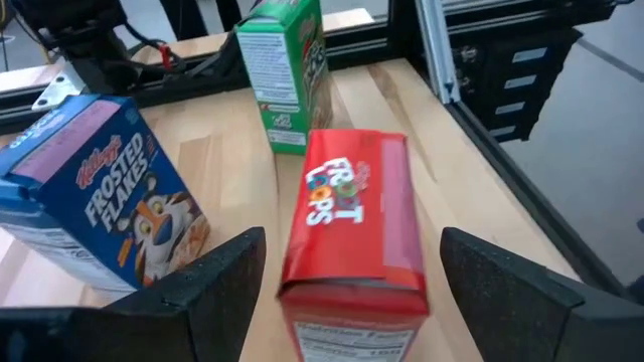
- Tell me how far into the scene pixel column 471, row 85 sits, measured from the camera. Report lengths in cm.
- 46.6 centimeters
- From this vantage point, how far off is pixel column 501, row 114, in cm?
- 49.9 centimeters
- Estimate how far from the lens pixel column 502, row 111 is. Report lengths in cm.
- 49.6 centimeters
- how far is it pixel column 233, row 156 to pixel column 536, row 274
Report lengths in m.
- 0.284 meters
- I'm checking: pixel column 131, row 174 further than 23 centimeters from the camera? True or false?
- false
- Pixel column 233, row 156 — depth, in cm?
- 31.7 centimeters
